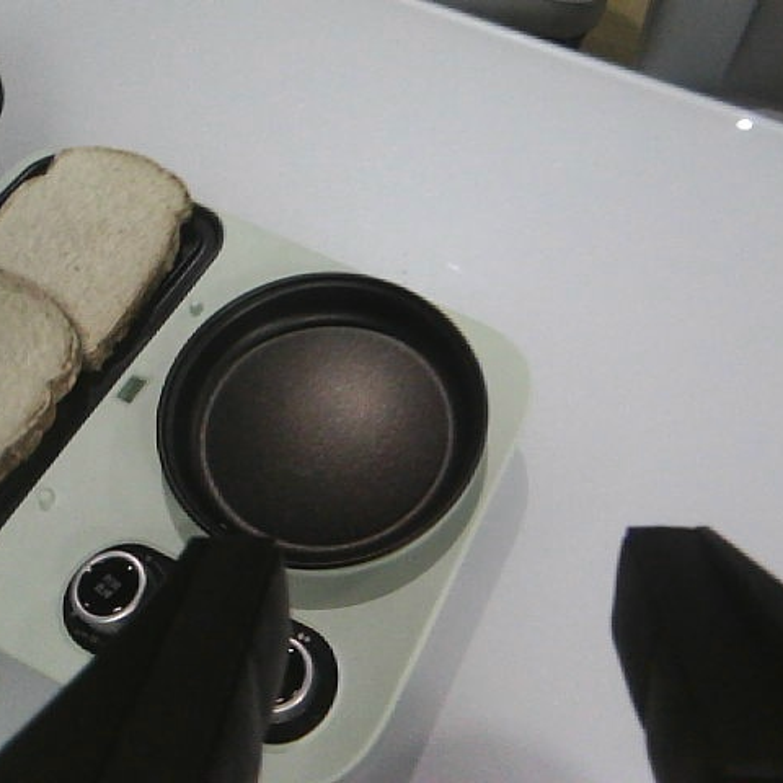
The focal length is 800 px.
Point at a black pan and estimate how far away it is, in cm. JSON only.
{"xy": [322, 424], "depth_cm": 42.1}
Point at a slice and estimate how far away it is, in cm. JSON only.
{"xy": [88, 229], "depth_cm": 45.8}
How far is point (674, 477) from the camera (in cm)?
48.4
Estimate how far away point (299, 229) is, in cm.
55.7
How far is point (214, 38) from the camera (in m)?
0.65
